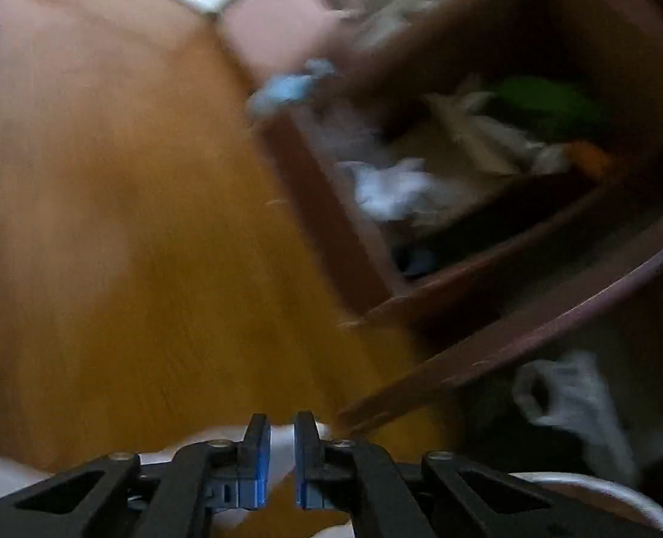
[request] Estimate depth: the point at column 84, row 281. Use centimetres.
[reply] 27.6 centimetres.
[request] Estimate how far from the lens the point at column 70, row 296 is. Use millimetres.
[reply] 259 millimetres.
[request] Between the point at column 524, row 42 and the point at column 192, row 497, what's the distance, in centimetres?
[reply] 96.1 centimetres.
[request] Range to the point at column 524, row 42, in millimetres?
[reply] 772 millimetres.
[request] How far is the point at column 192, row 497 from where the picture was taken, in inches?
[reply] 2.7 inches.
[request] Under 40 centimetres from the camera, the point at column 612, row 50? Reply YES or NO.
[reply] NO.
